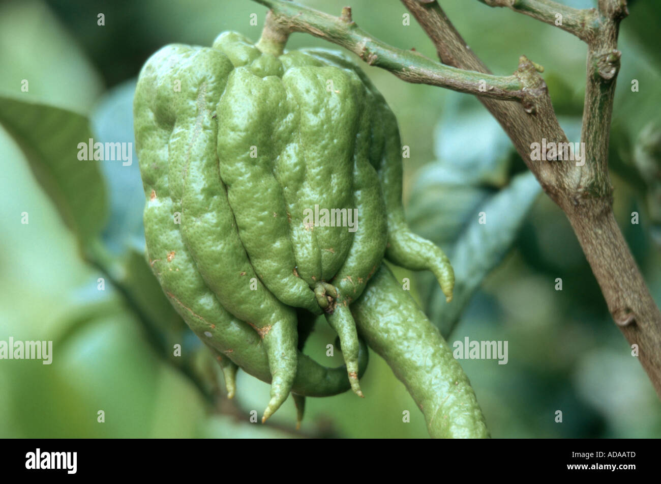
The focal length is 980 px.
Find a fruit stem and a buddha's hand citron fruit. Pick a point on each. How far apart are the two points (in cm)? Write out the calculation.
Fruit stem: pixel (272, 37), depth ≈ 34.2 cm
Buddha's hand citron fruit: pixel (271, 201), depth ≈ 31.6 cm
Offset across the image ≈ 5.8 cm
Depth offset = 34.2 - 31.6 = 2.6 cm
Distance = sqrt(offset across the image^2 + depth offset^2) = sqrt(5.8^2 + 2.6^2) = 6.4 cm
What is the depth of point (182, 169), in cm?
31.6
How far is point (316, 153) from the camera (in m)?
0.321
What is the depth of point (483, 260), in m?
0.429
